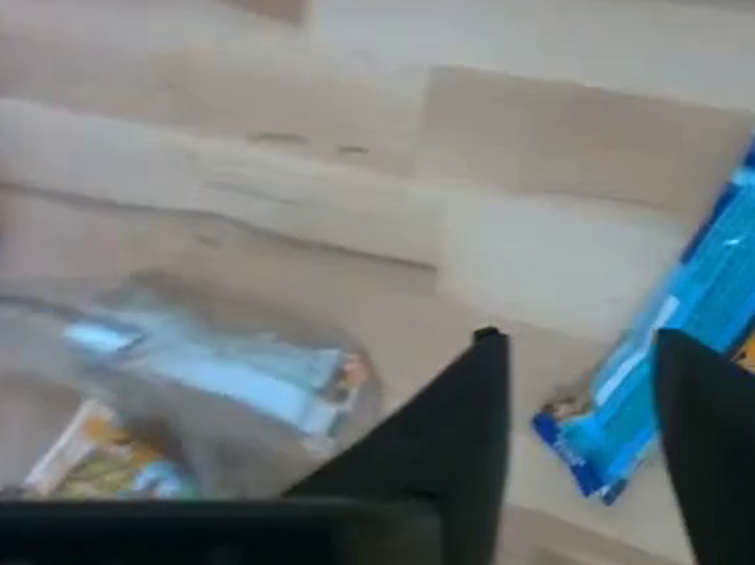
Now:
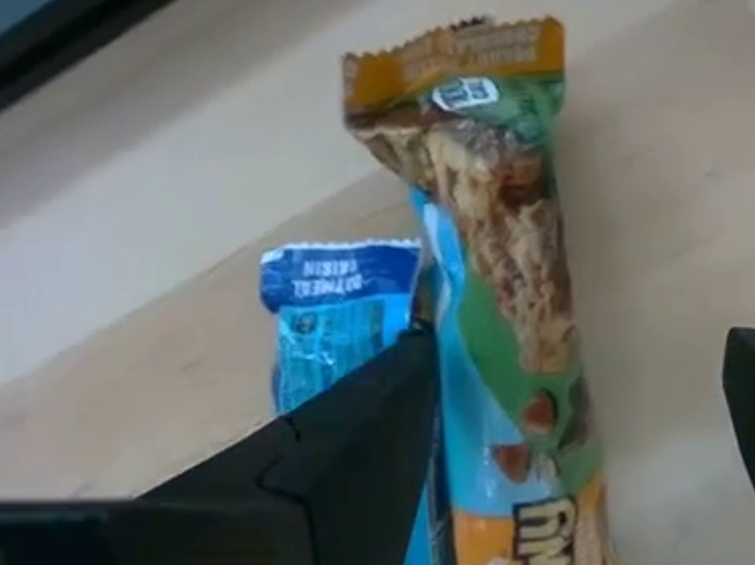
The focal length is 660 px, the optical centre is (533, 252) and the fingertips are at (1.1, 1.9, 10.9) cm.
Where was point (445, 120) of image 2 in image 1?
out of view
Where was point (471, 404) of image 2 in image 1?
out of view
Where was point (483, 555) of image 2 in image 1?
out of view
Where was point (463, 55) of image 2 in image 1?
out of view
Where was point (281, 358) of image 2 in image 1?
[743, 192]
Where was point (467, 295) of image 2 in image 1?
out of view
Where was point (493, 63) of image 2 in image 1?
out of view
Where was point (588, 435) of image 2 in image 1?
out of view
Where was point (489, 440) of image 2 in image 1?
out of view
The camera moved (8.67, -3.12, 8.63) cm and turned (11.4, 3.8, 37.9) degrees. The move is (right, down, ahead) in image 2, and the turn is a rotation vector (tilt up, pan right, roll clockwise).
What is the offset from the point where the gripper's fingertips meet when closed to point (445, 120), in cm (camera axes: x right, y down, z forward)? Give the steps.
In image 1: out of view, so can't triangulate
Depth ≈ 11.0 cm
Right of the camera = (x - centre x) * depth / focal length = (445 - 533) * 11.0 / 660 = -1.5 cm
Down from the camera = (y - centre y) * depth / focal length = (120 - 252) * 11.0 / 660 = -2.2 cm
From the fingertips = (right, down, depth) - fingertips = (-1.5, -2.2, 11.0) - (1.1, 1.9, 10.9) = (-2.6, -4.1, 0.1) cm
Between the fingers? no
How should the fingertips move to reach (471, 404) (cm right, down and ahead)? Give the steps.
In image 1: out of view, so can't triangulate
Depth ≈ 11.0 cm
Right of the camera = (x - centre x) * depth / focal length = (471 - 533) * 11.0 / 660 = -1.0 cm
Down from the camera = (y - centre y) * depth / focal length = (404 - 252) * 11.0 / 660 = 2.5 cm
From the fingertips = (right, down, depth) - fingertips = (-1.0, 2.5, 11.0) - (1.1, 1.9, 10.9) = (-2.1, 0.6, 0.1) cm
Between the fingers? maybe
